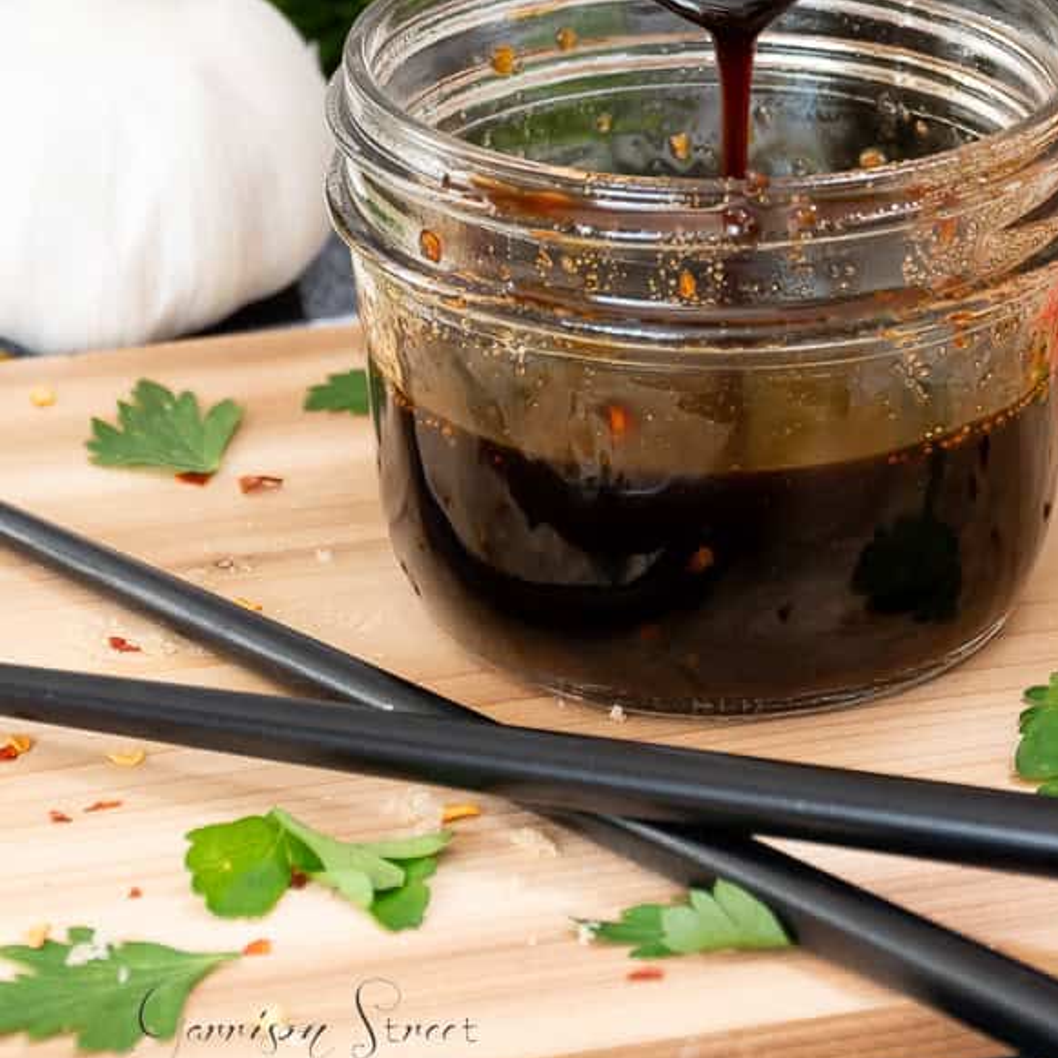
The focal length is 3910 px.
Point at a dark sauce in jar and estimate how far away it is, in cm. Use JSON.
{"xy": [718, 552], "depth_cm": 42.1}
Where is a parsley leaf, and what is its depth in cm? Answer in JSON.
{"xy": [317, 856], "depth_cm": 41.1}
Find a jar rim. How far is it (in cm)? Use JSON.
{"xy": [691, 193], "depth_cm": 41.7}
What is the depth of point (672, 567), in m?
0.423
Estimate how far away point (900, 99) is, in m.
0.484
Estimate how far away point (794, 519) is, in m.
0.421
